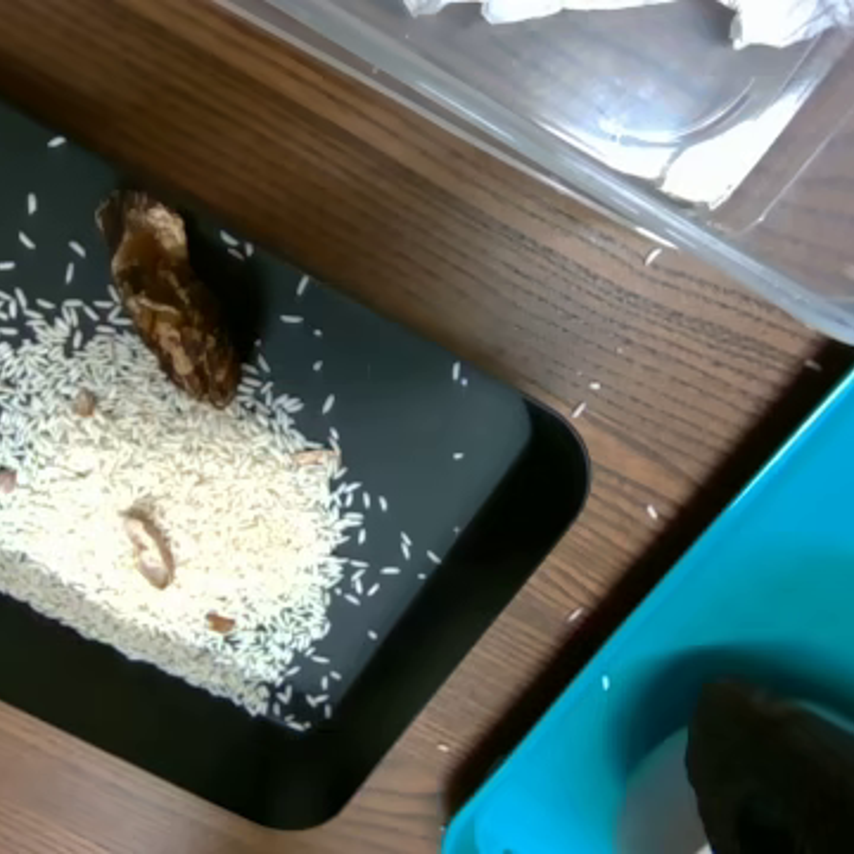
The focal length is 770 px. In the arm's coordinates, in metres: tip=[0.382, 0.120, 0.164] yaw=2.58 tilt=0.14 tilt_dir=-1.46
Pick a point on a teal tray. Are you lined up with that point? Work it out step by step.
Teal tray: pixel (814, 601)
Spot straight below the gripper: (367, 357)
Offset right in the picture: about 0.160 m
Offset up in the picture: about -0.082 m
Picture right, in the arm's axes = (cos(yaw), sin(yaw)) = (cos(2.58), sin(2.58)) = (-0.846, 0.533)
Picture up, in the arm's axes = (-sin(yaw), cos(yaw)) = (-0.533, -0.846)
Move = offset right * picture right + offset up * picture up = 0.160 * (-0.846, 0.533) + (-0.082) * (-0.533, -0.846) = (-0.092, 0.155) m
Goal = tip + move = (0.382, 0.120) + (-0.092, 0.155) = (0.290, 0.275) m
Length of the move = sqrt((-0.092)^2 + 0.155^2) = 0.180 m
Lined up (within 0.02 m)? 0.180 >= 0.02, so no
